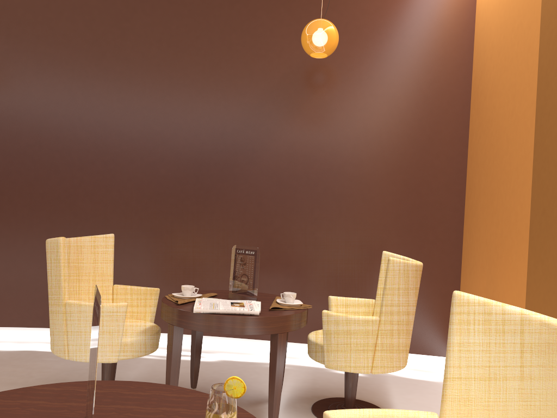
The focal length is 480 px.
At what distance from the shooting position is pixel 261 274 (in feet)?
14.3

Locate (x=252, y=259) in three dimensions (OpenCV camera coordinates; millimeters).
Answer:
(-160, 304, 2918)

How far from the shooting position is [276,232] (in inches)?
171

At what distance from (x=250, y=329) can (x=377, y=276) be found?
6.70 ft

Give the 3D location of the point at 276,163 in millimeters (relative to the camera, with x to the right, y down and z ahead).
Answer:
(-22, -416, 4363)

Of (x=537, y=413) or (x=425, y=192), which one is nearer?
(x=537, y=413)

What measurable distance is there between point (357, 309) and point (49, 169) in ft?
9.61

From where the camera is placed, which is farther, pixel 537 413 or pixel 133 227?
pixel 133 227

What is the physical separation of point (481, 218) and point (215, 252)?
2.25 meters

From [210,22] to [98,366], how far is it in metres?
3.08

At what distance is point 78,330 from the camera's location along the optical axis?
260cm

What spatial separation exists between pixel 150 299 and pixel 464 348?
2333 millimetres

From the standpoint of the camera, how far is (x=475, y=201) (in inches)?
151

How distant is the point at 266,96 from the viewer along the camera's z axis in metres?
4.39

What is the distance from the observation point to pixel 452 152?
13.8 ft

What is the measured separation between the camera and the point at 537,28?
274 centimetres

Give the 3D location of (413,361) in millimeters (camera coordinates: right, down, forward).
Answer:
(1197, 1351, 4288)

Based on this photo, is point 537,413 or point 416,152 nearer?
point 537,413

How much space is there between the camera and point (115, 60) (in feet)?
14.3

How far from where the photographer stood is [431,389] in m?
3.58

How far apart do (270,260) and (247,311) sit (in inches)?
72.6
